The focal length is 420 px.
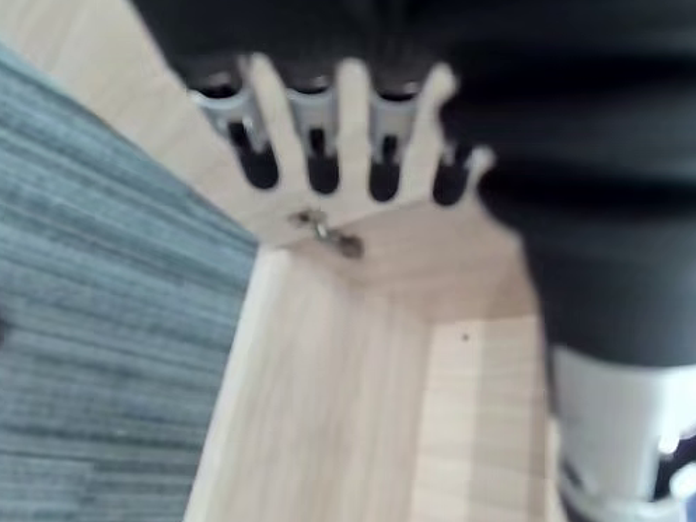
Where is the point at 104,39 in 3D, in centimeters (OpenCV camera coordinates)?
(-20.6, -18.7, 39.2)

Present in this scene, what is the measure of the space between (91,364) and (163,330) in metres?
0.085

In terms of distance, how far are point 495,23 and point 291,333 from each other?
0.574 m

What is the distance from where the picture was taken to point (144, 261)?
1.817 ft

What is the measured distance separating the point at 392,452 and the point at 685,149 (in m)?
0.728

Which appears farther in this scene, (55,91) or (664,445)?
(55,91)

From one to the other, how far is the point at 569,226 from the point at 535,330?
27.18 inches

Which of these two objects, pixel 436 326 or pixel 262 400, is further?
pixel 436 326

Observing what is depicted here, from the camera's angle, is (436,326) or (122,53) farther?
(436,326)

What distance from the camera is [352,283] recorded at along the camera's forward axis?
0.684m

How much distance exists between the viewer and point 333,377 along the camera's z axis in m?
0.631

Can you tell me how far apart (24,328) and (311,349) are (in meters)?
0.326

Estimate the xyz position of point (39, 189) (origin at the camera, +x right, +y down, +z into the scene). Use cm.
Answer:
(-33.4, -7.6, 49.5)

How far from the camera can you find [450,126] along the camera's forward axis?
0.062 metres

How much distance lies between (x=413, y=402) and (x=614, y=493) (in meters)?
0.704

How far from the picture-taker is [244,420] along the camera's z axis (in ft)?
1.736

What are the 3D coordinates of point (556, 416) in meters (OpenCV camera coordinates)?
(0.039, 0.029, 0.075)

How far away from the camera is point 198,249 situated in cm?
60.2

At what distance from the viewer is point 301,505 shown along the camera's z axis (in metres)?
0.562

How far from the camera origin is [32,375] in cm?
45.9

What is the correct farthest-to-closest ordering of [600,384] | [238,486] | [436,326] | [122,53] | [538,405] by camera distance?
[436,326]
[538,405]
[238,486]
[122,53]
[600,384]

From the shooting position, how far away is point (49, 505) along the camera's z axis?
44.7cm

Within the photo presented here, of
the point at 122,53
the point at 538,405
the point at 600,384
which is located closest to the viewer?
the point at 600,384
